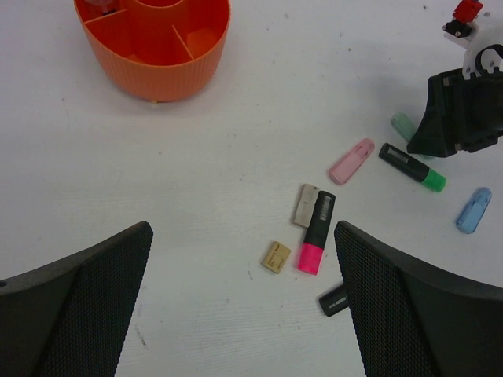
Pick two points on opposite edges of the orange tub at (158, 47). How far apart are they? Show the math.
True span ≈ 12.4 cm
Edges: (93, 50), (222, 50)
Span in the image = 222 - 93 = 129 px
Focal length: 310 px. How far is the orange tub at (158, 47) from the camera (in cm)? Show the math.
Distance = focal length · true span / span in the image = 310 · 12.4 / 129 = 29.8 cm
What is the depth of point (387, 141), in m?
0.45
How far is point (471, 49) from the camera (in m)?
0.33
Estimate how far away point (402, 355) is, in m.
0.08
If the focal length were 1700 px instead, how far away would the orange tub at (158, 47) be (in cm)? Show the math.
Distance = focal length · true span / span in the image = 1700 · 12.4 / 129 = 163.4 cm
